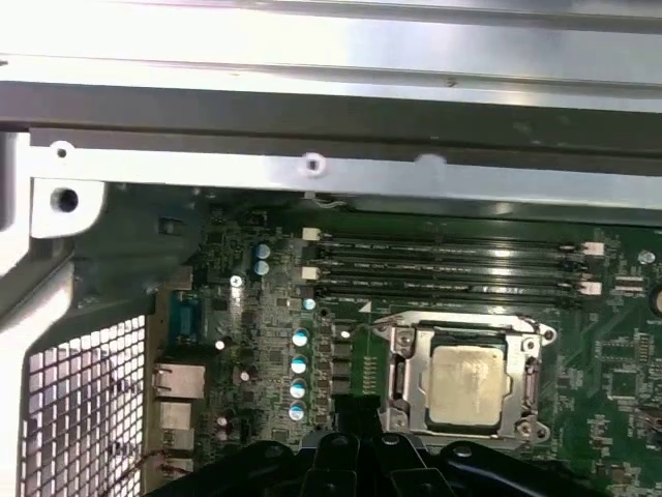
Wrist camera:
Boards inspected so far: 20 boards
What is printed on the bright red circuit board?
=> The circuit board is green, not red.
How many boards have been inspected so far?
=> So far, 20 boards have been inspected.
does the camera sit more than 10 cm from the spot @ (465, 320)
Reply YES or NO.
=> YES
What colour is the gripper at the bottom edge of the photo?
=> Black.
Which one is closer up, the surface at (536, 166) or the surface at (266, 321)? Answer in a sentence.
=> That would be the surface at (536, 166).
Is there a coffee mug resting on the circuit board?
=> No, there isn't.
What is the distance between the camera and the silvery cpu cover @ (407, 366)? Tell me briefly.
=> 22.5 cm from the camera.
